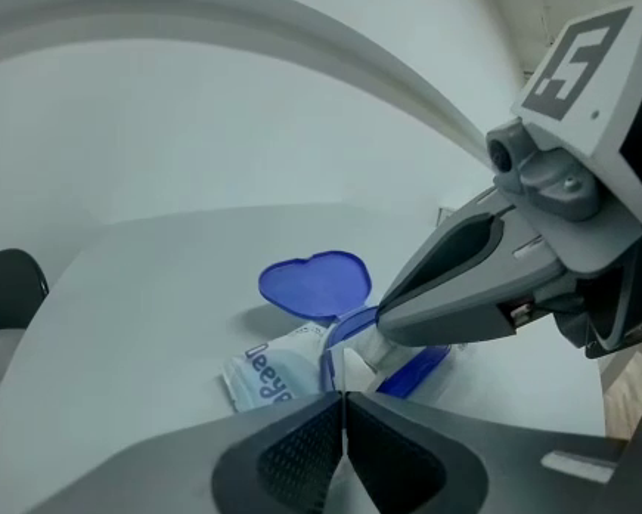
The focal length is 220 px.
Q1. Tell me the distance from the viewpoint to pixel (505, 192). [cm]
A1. Roughly 10.1 centimeters from the viewpoint.

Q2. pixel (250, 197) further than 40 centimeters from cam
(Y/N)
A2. Y

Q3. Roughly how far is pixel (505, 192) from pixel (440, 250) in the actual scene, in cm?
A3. I get 5.2 centimeters.

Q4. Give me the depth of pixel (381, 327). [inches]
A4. 4.5 inches from the camera.

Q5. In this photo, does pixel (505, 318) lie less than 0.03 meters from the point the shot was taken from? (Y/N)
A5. N

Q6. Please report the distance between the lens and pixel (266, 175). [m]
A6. I'd say 0.830 meters.

